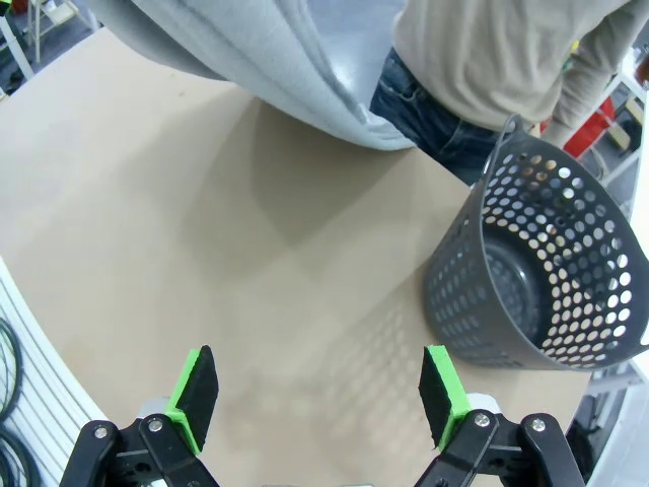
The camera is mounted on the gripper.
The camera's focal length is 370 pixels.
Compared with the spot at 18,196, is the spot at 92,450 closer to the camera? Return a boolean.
True
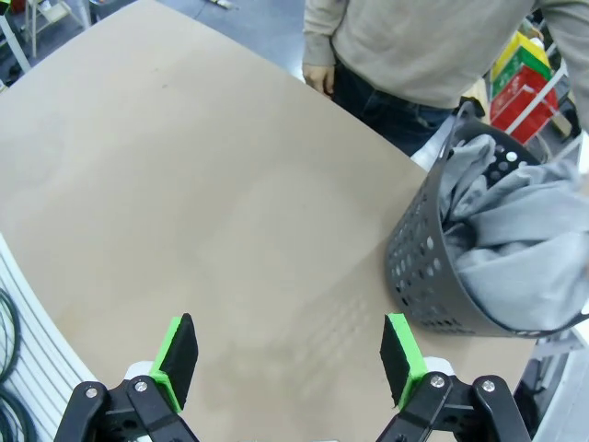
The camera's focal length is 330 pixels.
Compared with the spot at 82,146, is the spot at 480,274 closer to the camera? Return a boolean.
True
